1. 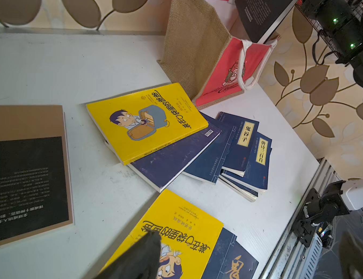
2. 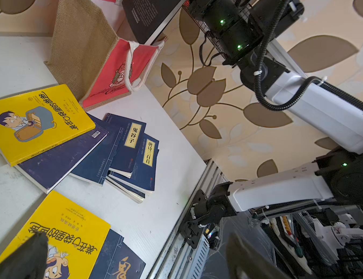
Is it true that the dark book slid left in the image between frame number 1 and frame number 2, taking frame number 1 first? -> yes
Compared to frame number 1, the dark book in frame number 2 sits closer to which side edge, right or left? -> left
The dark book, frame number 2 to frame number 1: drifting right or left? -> right
